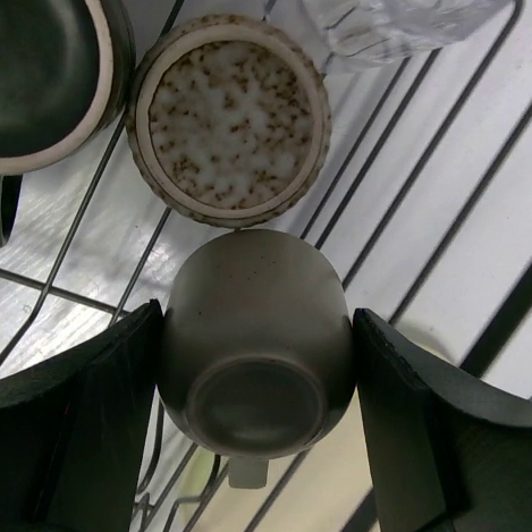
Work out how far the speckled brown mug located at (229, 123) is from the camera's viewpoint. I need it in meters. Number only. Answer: 0.139
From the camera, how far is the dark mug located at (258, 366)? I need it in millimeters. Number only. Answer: 111
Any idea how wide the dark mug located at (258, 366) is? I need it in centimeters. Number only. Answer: 6.6
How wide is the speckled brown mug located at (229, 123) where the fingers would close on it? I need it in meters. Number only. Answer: 0.062
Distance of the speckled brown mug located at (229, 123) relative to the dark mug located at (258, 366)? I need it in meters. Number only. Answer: 0.076
